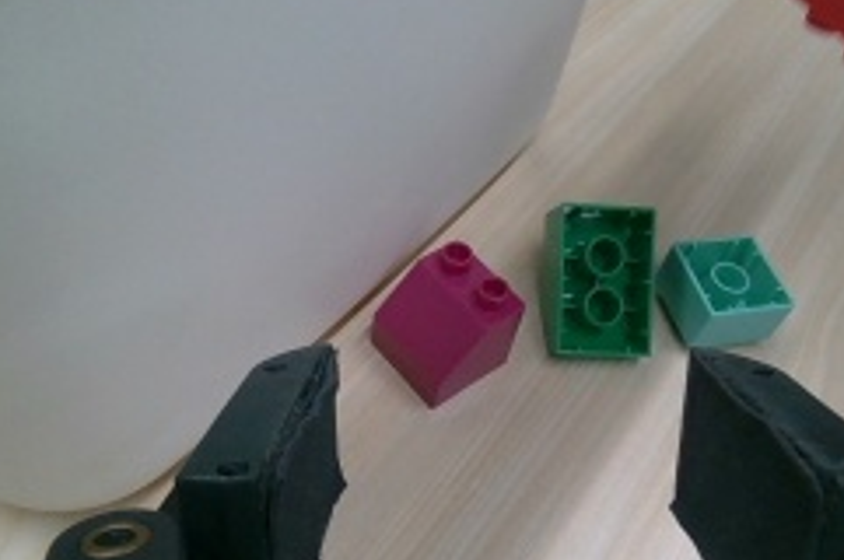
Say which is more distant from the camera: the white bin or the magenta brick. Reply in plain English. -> Between the white bin and the magenta brick, the more distant from the lens is the magenta brick.
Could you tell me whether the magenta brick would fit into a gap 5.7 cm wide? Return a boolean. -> True
